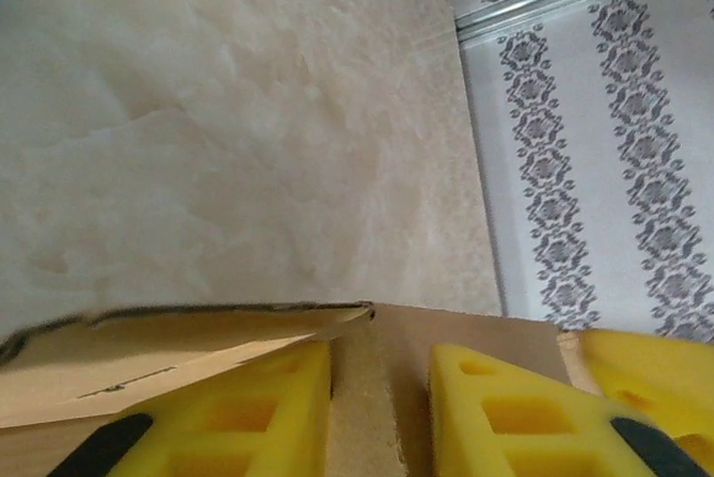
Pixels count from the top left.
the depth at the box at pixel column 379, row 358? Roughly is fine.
That's 9 cm.
